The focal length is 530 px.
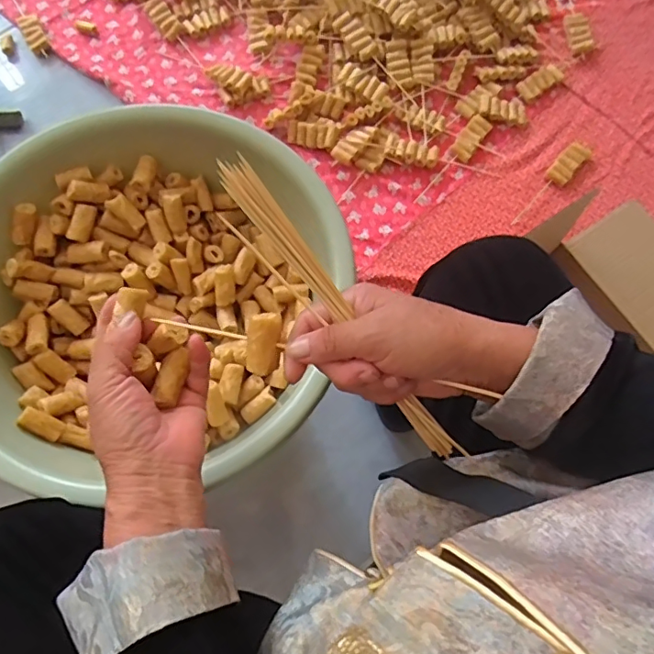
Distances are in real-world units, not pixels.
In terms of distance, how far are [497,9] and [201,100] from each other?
23.47 inches

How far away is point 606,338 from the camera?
1.034 ft

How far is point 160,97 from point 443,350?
0.932 meters

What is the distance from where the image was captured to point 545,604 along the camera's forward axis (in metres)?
0.160

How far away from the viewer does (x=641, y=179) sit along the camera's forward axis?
1013 mm

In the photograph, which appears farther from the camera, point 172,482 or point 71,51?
point 71,51

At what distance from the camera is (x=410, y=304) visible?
31.8 cm

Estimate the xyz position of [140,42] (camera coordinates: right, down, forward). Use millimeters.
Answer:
(-370, -564, 1059)

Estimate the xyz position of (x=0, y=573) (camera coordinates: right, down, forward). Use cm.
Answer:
(-20.9, 15.8, 33.7)

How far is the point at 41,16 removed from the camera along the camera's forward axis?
3.488 feet

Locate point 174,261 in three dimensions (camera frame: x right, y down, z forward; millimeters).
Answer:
(-164, -70, 572)

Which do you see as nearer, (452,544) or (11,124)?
(452,544)

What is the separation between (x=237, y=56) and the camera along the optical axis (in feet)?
3.433

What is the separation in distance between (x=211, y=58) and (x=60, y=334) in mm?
721

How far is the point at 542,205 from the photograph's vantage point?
0.973 metres

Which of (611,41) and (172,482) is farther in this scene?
(611,41)

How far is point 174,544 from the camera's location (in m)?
0.298

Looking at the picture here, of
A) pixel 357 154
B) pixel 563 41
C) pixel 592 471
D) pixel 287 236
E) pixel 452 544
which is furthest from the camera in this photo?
pixel 563 41

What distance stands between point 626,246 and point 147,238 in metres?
0.688

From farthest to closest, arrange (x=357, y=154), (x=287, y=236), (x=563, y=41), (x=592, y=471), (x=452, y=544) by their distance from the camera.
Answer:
(x=563, y=41)
(x=357, y=154)
(x=592, y=471)
(x=287, y=236)
(x=452, y=544)

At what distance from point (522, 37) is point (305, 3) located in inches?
17.12

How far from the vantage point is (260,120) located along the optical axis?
1.013 m

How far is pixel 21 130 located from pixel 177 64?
0.323 meters
